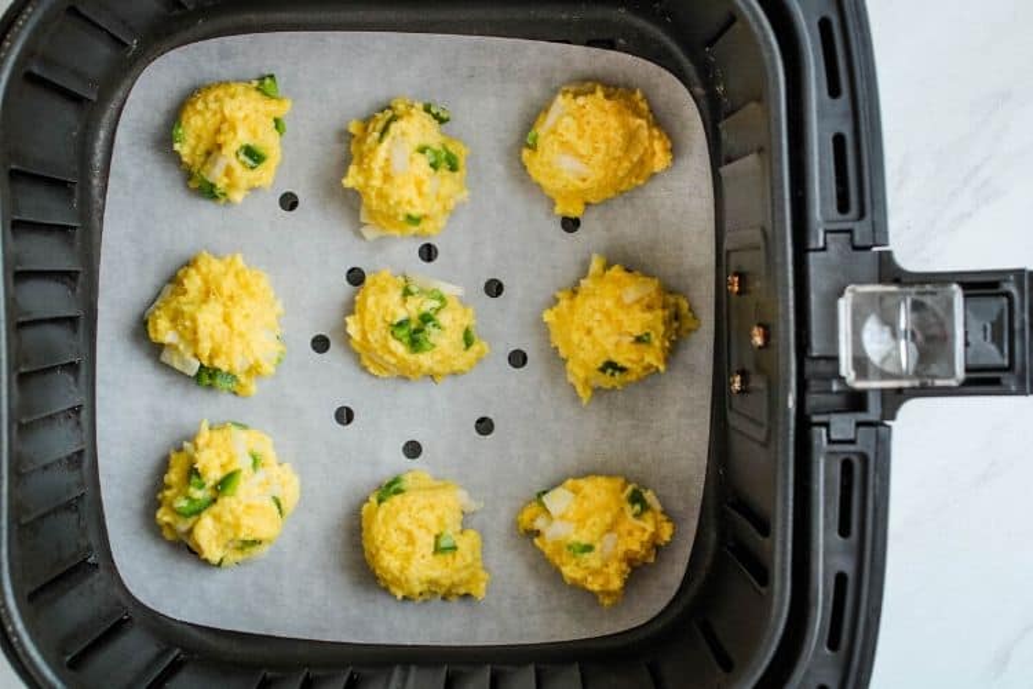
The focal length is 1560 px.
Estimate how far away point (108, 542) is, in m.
0.478
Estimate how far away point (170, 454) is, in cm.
47.9
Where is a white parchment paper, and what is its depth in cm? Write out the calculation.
Position in the image: (398, 409)
Edge pixels: (390, 641), (411, 37)
Size in the image = sqrt((411 - 390)**2 + (641 - 37)**2) = 604 px
Real size ~ 18.5 cm
Depth = focal length * real size / size in the image = 1560 * 18.5 / 604 = 47.8 cm
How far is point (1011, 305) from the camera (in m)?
0.392
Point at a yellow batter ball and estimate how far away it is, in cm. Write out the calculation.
Position in the image: (597, 531)
Edge pixels: (517, 521), (670, 539)
Size in the image = sqrt((670 - 517)**2 + (539 - 521)**2) = 154 px
Real size ~ 4.6 cm
Depth = focal length * real size / size in the image = 1560 * 4.6 / 154 = 46.6 cm
